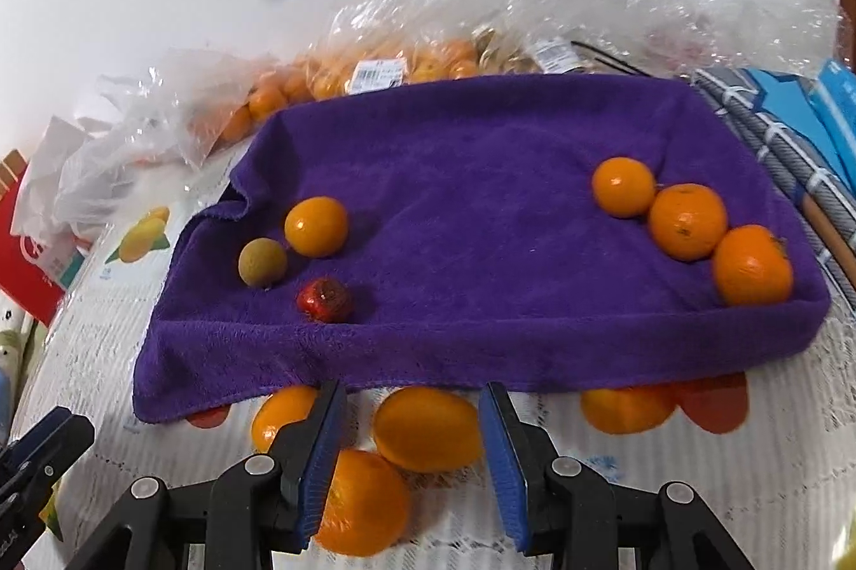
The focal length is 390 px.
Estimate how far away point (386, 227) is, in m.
0.22
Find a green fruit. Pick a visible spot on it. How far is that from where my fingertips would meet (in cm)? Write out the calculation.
Where the fingertips would meet: at (416, 400), depth: about 12.9 cm
Green fruit: at (262, 259), depth: about 19.5 cm
Ahead = object depth - fingertip depth = 19.5 - 12.9 = 6.6 cm
Right of the fingertips: about -8.0 cm
Down from the fingertips: about -5.4 cm
Total distance = sqrt(ahead^2 + right^2 + down^2) = sqrt(6.6^2 + (-8.0)^2 + (-5.4)^2) = 11.7 cm
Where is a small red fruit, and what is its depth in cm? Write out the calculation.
Position in the image: (325, 299)
Opposite edges: (304, 287), (349, 314)
Span in pixels = sqrt((349 - 304)^2 + (314 - 287)^2) = 52 px
Physical span: about 2.4 cm
Depth = focal length * physical span / span in pixels = 390 * 2.4 / 52 = 18.0 cm
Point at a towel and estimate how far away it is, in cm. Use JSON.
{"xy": [481, 262], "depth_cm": 18.8}
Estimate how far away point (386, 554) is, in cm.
12.2
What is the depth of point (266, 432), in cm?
13.3
